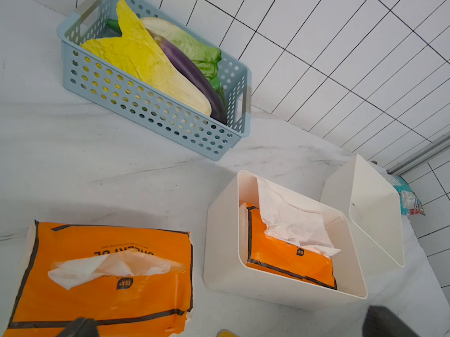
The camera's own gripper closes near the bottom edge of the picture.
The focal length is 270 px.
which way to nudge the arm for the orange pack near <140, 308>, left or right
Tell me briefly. Left, judging by the image.
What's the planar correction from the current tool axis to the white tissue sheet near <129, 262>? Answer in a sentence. It's 7.6 centimetres left and 8.3 centimetres down.
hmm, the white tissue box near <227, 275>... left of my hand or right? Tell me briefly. Right, as far as I can tell.
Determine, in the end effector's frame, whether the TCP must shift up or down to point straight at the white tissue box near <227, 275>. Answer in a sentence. Move the gripper down.
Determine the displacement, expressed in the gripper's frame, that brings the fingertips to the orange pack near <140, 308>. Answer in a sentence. The gripper should go 6.5 centimetres left, 11.1 centimetres down and 9.4 centimetres forward.
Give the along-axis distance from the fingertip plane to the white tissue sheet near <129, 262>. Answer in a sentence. That'd be 11.6 centimetres.
